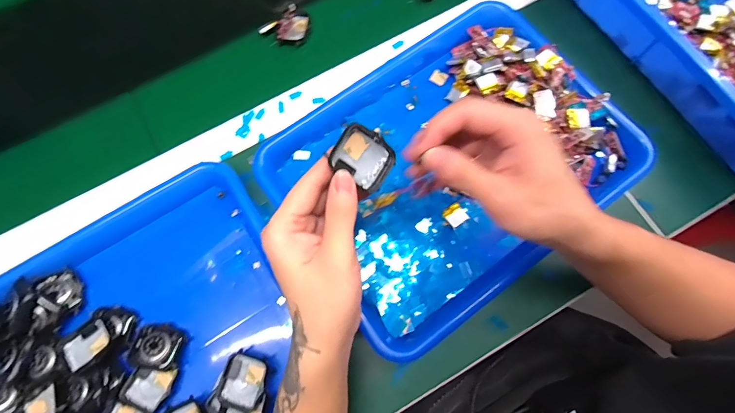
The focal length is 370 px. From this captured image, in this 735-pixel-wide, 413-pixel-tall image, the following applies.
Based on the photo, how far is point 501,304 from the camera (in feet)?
1.191

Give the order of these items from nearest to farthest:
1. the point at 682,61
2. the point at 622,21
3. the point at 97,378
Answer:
the point at 97,378 < the point at 682,61 < the point at 622,21

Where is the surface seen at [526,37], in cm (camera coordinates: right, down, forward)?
(17.3, -18.3, 40.5)

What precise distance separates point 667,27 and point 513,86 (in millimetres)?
146

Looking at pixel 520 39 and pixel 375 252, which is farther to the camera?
pixel 520 39

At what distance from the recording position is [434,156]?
248 mm

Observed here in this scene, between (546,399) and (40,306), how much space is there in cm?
48.8

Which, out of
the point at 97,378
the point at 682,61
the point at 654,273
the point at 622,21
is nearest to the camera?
the point at 654,273

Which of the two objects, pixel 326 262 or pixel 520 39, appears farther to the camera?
pixel 520 39

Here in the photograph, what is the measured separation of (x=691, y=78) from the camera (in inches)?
14.16

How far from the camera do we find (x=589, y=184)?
37.9 cm

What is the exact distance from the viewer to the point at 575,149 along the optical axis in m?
0.372

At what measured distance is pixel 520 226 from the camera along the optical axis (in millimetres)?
244

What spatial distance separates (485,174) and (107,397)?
359 mm

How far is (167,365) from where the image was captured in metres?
0.328

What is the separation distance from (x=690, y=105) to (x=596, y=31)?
0.129 m

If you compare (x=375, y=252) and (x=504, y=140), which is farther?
(x=375, y=252)

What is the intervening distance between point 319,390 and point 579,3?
0.488 metres

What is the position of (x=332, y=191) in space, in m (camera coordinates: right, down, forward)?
(-0.023, -0.010, 0.248)

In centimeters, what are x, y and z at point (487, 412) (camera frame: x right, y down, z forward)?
(12.5, 21.4, 38.9)

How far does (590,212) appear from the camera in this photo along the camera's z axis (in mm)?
241

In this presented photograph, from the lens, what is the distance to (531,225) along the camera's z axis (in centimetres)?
24.2
